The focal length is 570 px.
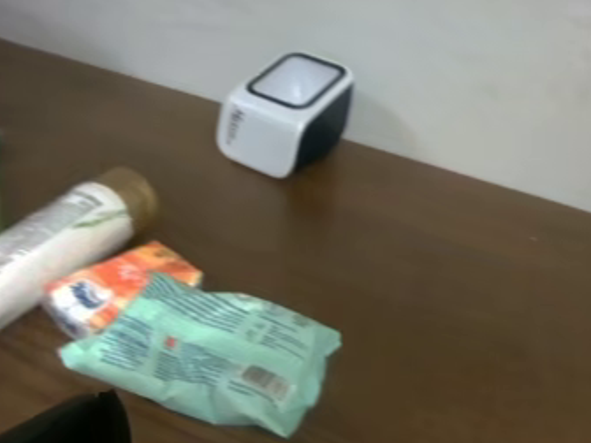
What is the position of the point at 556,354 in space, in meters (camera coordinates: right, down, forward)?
(0.177, 0.091, 0.364)

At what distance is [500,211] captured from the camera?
1.763 feet

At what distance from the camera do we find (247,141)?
0.55 m

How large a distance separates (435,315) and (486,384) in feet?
0.22

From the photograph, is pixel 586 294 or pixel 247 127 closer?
pixel 586 294

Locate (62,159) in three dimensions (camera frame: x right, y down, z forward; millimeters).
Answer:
(-198, -54, 536)

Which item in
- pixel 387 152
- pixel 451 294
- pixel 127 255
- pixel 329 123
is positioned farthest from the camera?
pixel 387 152

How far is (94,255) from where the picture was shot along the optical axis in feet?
1.25

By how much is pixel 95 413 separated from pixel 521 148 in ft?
1.80

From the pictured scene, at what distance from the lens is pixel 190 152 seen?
575mm

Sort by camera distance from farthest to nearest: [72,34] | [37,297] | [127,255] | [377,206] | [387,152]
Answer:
[72,34] > [387,152] > [377,206] > [127,255] > [37,297]

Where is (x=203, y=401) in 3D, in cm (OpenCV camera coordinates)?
(-4.4, 8.9, 29.2)

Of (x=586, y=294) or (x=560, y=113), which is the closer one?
(x=586, y=294)

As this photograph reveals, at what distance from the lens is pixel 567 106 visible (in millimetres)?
527

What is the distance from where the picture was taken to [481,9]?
20.75 inches

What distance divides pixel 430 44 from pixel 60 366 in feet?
1.43

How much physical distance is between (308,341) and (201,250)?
150 millimetres

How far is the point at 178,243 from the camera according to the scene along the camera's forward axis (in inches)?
17.38

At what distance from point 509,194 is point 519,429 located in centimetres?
32.2

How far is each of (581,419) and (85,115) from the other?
1.772ft

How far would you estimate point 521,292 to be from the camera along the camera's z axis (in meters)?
0.42

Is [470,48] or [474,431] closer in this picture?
[474,431]

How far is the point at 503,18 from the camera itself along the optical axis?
0.52 metres
